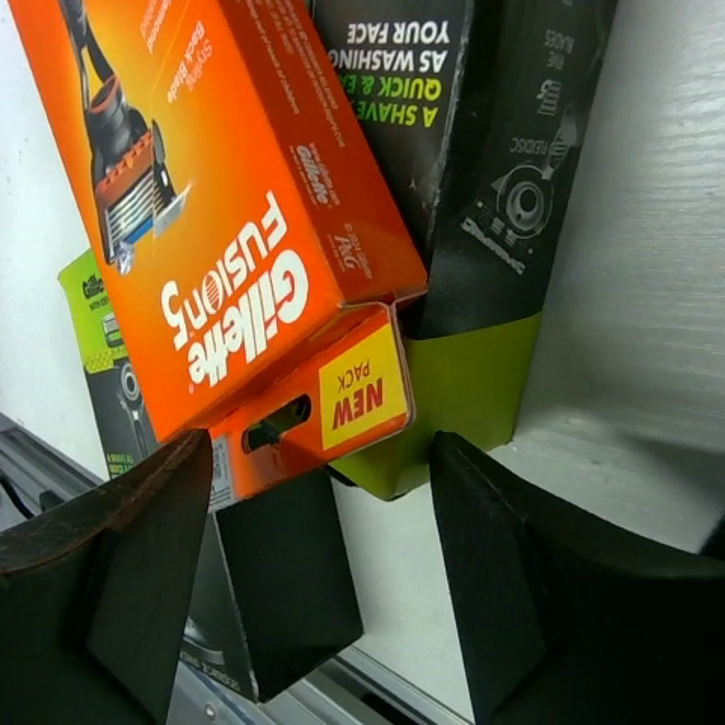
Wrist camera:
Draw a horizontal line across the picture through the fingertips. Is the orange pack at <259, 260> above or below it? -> The orange pack at <259, 260> appears above the fingertips in the picture.
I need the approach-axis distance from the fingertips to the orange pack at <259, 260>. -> 0.009 m in the pointing direction.
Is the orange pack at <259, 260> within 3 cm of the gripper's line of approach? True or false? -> false
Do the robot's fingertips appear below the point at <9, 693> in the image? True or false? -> False.
